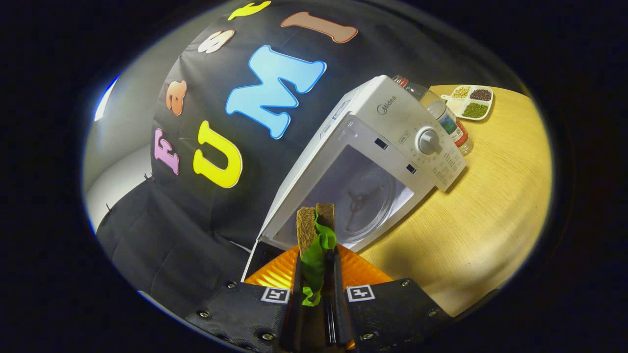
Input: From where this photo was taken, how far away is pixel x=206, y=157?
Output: About 0.623 m from the camera.
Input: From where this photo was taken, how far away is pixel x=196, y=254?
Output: About 0.662 m from the camera.
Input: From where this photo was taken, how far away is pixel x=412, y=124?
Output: About 0.170 m from the camera.
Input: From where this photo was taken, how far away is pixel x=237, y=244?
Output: About 0.899 m from the camera.
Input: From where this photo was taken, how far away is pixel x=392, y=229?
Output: About 0.306 m from the camera.
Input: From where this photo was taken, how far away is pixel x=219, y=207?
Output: About 0.767 m from the camera.
